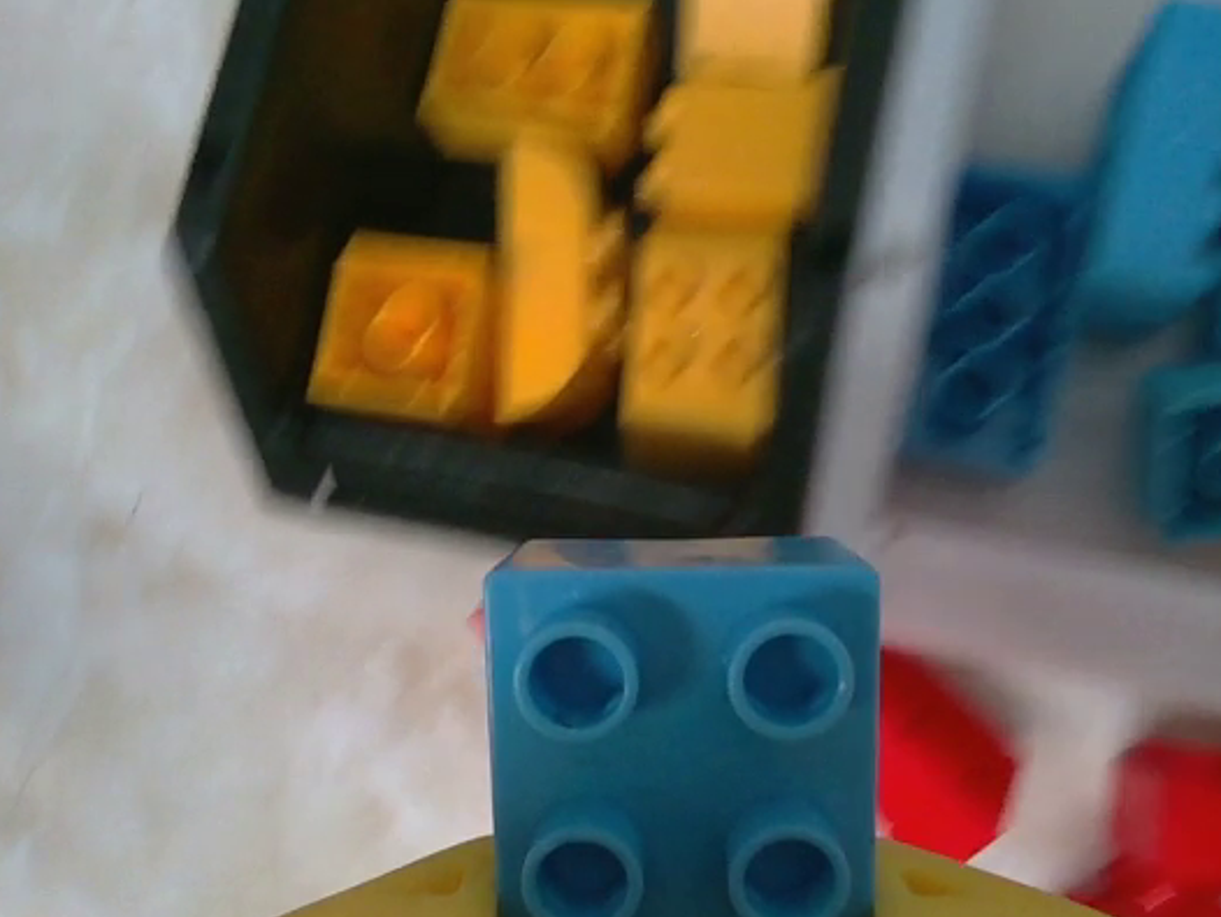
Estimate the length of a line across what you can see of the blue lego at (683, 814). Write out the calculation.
Physical span ≈ 3.1 cm
Edge pixels: (495, 814), (873, 814)
Span in the image = 873 − 495 = 378 px
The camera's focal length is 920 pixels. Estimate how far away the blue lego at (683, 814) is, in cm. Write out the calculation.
Distance from the camera = focal length × physical span ÷ span in the image = 920 × 3.1 ÷ 378 = 7.5 cm
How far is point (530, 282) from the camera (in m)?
0.20
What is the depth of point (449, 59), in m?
0.22
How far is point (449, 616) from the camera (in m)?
0.23
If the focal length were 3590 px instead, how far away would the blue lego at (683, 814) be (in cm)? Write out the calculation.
Distance from the camera = focal length × physical span ÷ span in the image = 3590 × 3.1 ÷ 378 = 29.4 cm
